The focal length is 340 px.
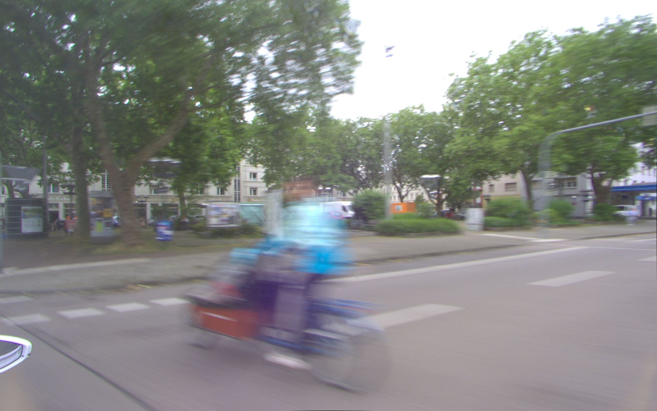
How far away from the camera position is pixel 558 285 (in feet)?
23.9

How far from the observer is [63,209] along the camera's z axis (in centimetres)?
5285

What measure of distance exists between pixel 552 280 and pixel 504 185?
214ft

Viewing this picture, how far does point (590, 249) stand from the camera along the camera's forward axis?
14.0 meters

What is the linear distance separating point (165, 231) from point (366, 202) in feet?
52.3

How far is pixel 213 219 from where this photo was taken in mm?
15313

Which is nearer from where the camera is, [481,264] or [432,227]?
[481,264]

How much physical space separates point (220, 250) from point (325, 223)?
11.6 meters

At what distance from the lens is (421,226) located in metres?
19.4

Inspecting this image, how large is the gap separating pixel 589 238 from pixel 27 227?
35608 millimetres

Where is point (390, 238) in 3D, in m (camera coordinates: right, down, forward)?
(3.51, 1.45, 19.06)

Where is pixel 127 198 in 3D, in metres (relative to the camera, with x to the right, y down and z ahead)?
(-9.31, -0.58, 15.50)

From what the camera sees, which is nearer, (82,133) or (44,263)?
(44,263)

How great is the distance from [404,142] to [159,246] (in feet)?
148

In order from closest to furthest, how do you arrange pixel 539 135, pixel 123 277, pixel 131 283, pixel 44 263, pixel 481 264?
pixel 131 283 → pixel 123 277 → pixel 481 264 → pixel 44 263 → pixel 539 135

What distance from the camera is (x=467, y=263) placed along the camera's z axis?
10905mm

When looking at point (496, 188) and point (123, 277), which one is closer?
point (123, 277)

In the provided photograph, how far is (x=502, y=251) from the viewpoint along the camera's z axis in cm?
1392

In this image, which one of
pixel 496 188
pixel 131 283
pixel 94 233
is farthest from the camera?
pixel 496 188

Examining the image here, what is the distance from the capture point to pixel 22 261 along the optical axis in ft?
40.3

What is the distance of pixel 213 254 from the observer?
12558 millimetres

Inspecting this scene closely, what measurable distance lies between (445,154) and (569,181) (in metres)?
24.8

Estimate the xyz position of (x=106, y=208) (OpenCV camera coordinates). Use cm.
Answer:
(-1204, -17, 1823)
